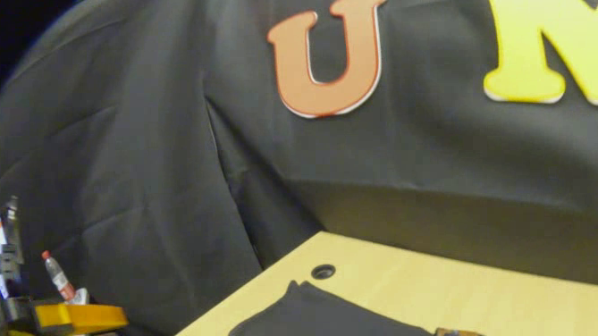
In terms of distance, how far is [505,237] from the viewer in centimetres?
36.2

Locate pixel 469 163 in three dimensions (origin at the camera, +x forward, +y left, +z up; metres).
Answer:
(0.373, -0.249, 0.017)

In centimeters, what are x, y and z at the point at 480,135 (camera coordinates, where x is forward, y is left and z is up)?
(35.0, -25.0, 6.7)

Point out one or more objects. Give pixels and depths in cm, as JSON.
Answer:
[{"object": "cuffs", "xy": [289, 309], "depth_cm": 49.1}, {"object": "wooden table", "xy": [584, 309], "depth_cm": 22.9}]

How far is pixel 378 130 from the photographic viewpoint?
18.70 inches

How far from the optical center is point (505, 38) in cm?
29.0

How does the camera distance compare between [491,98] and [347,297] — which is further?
[347,297]

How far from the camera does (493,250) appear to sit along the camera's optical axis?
0.39 meters

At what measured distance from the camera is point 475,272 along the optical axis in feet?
1.36

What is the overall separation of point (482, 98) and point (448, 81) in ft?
0.19

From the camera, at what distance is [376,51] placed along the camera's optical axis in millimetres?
435

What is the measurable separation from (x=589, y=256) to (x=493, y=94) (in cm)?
33.8

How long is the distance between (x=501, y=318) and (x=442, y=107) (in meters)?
0.39

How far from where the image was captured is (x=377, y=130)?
1.559 ft

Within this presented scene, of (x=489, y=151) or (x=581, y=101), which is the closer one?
(x=581, y=101)

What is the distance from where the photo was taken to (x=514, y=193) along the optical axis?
32.8cm

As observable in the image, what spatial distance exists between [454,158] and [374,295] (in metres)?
0.31

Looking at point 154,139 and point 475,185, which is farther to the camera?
point 154,139
